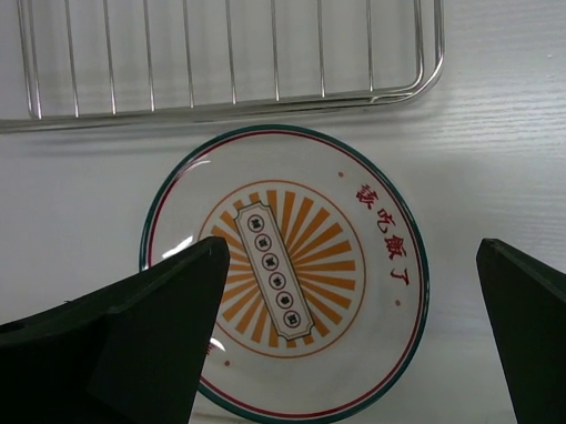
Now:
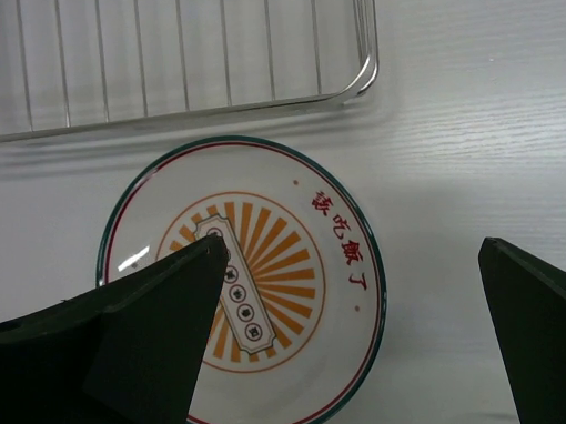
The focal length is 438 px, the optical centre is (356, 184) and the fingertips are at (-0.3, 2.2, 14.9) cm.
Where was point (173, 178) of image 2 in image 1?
[216, 164]
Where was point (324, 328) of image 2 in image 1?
[363, 319]
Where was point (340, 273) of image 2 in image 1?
[381, 267]
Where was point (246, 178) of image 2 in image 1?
[290, 167]
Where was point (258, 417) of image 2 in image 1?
[294, 402]
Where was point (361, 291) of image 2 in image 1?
[402, 286]
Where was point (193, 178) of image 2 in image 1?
[237, 165]
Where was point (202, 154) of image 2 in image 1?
[246, 142]
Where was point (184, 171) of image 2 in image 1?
[228, 158]
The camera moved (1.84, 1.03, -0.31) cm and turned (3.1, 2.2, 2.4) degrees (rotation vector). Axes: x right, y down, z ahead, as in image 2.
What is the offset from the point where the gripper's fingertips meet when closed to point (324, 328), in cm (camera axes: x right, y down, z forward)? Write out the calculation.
Match in image 1: (363, 319)
Lens distortion: small
With the camera's turn undone = (363, 319) rotated by (-3.1, -2.2, -2.4) degrees = (352, 345)
Disparity in x = 352 − 324 = 28 px
Pixels from centre = 352 − 356 = -4 px
Depth = (focal length × move right − pixels from centre × move ahead) ÷ disparity = (438 × 1.84 − (-4) × (-0.31)) ÷ 28 = (805.92 − 1.24) ÷ 28 = 804.68 ÷ 28 = 28.7 cm
Right of the camera = (x − centre x) × depth ÷ focal length = (324 − 356) × 28.7 ÷ 438 = -2.1 cm
Down from the camera = (y − centre y) × depth ÷ focal length = (328 − 184) × 28.7 ÷ 438 = 9.4 cm
Offset = (right, down, depth) − fingertips = (-2.1, 9.4, 28.7) − (-0.3, 2.2, 14.9) = (-1.8, 7.2, 13.8) cm
If I closed now, would that point be between the fingertips? no
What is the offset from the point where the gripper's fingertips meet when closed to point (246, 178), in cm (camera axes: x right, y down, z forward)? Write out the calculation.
Match in image 1: (290, 167)
Lens distortion: small
With the camera's turn undone = (290, 167) rotated by (-3.1, -2.2, -2.4) degrees = (273, 194)
Disparity in x = 273 − 246 = 27 px
Pixels from centre = 273 − 356 = -83 px
Depth = (focal length × move right − pixels from centre × move ahead) ÷ disparity = (438 × 1.84 − (-83) × (-0.31)) ÷ 27 = (805.92 − 25.73) ÷ 27 = 780.19 ÷ 27 = 28.9 cm
Right of the camera = (x − centre x) × depth ÷ focal length = (246 − 356) × 28.9 ÷ 438 = -7.3 cm
Down from the camera = (y − centre y) × depth ÷ focal length = (178 − 184) × 28.9 ÷ 438 = -0.4 cm
Offset = (right, down, depth) − fingertips = (-7.3, -0.4, 28.9) − (-0.3, 2.2, 14.9) = (-7.0, -2.6, 14.0) cm
If I closed now, would that point be between the fingertips? no
